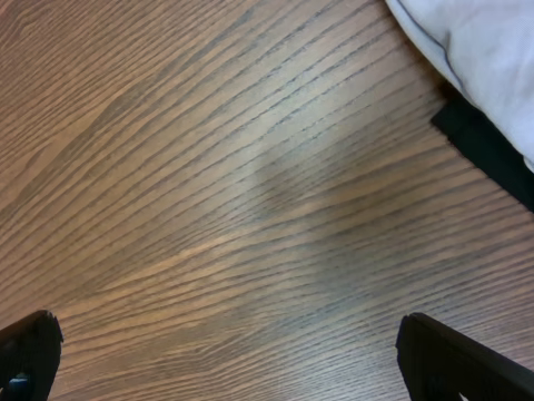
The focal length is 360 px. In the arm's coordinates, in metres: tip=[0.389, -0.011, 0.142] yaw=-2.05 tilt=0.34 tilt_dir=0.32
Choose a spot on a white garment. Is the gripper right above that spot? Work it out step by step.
White garment: at (504, 46)
Spot straight below the gripper: (286, 209)
Offset right in the image ≈ 0.096 m
Offset up in the image ≈ 0.088 m
Image right, in the arm's axes = (cos(yaw), sin(yaw)) = (cos(-2.05), sin(-2.05)) = (-0.461, -0.887)
Image up, in the arm's axes = (-sin(yaw), cos(yaw)) = (0.887, -0.461)
Move = offset right · image right + offset up · image up = 0.096 · (-0.461, -0.887) + 0.088 · (0.887, -0.461) = (0.034, -0.126) m
Target = tip + move = (0.389, -0.011) + (0.034, -0.126) = (0.423, -0.137) m
Length of the move = √(0.034² + (-0.126)²) = 0.131 m
Lined up (within 0.02 m)? 0.131 ≥ 0.02, so no
